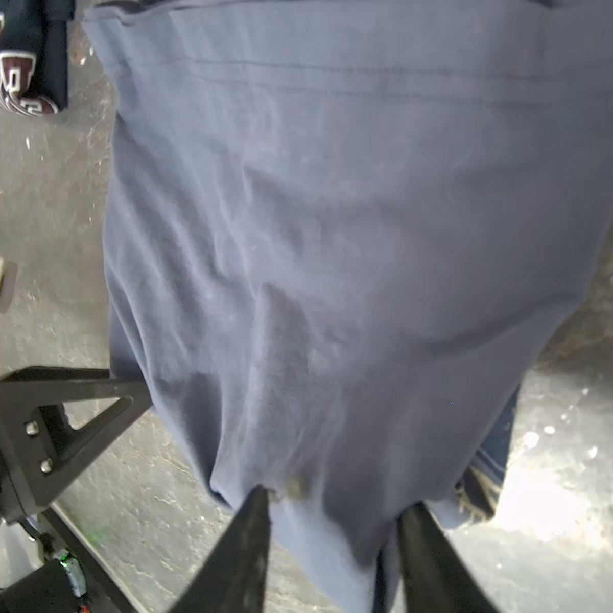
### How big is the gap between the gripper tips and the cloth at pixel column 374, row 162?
10.8 centimetres from the fingertips.

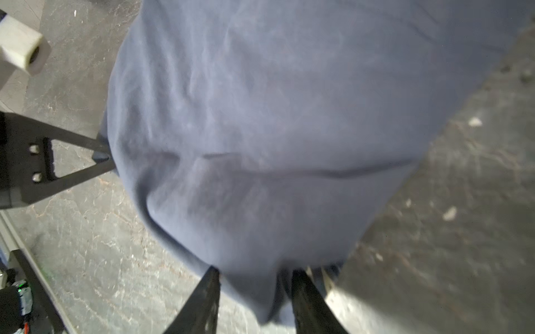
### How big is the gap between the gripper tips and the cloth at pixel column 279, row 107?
9.2 centimetres from the fingertips.

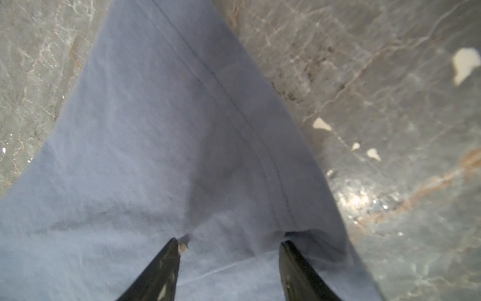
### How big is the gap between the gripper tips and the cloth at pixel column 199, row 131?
6.3 centimetres from the fingertips.

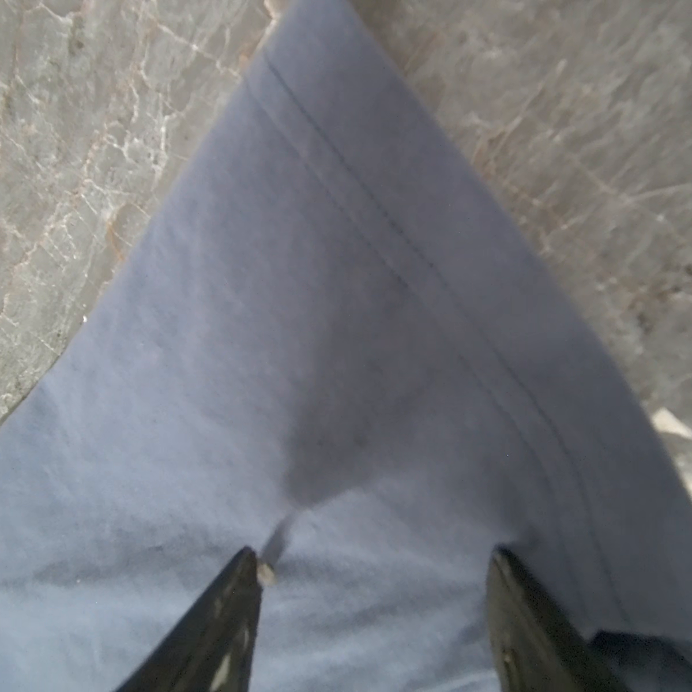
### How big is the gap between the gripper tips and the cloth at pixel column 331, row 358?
4.9 centimetres from the fingertips.

